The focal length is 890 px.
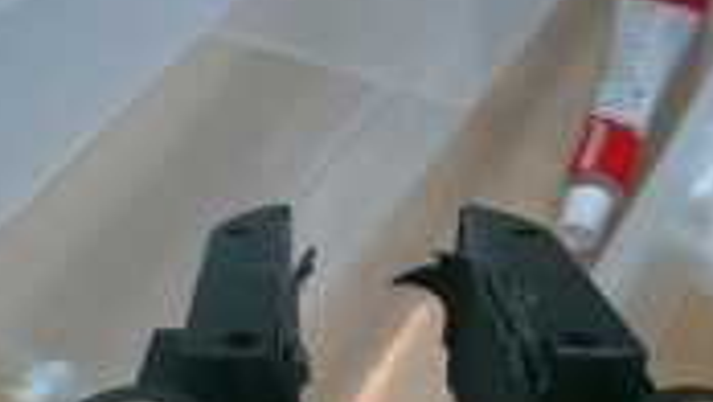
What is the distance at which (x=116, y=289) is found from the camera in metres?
0.33

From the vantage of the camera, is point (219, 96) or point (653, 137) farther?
point (219, 96)

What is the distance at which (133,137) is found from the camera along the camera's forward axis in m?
0.39

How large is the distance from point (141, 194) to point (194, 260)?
46 millimetres

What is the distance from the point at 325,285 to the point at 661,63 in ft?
0.46

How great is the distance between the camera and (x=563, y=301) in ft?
0.29

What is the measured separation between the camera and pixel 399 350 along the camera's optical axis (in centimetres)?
29.1

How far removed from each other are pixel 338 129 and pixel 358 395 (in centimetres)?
12.0

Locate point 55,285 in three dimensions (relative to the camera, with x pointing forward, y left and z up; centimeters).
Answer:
(33.9, 11.7, -3.3)

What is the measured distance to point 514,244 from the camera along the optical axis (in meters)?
0.10

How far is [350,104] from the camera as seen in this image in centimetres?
37.2

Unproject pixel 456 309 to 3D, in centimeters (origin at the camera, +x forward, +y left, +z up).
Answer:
(10.9, -1.2, -1.3)

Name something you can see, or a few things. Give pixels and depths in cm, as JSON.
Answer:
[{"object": "red-and-white tube", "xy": [628, 112], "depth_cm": 31.0}]

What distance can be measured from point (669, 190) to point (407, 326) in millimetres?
120

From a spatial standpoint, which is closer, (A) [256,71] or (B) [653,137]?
(B) [653,137]

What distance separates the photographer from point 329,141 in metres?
0.36

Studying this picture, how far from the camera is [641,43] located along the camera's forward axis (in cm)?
33.2
